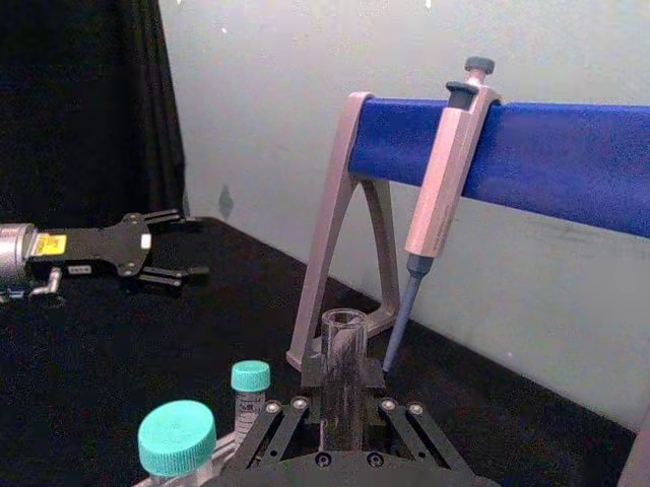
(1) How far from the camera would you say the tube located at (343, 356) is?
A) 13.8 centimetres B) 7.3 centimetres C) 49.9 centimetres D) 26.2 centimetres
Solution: A) 13.8 centimetres
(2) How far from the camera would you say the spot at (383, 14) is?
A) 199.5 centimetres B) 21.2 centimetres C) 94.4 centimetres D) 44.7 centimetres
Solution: D) 44.7 centimetres
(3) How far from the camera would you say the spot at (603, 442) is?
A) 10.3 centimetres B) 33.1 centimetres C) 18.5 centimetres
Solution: B) 33.1 centimetres
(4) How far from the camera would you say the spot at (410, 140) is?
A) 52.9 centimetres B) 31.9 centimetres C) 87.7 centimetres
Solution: B) 31.9 centimetres
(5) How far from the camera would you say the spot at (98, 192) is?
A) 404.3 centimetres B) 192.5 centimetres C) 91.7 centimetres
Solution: C) 91.7 centimetres
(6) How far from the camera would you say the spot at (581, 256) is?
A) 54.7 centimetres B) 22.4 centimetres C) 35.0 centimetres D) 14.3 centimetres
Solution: C) 35.0 centimetres
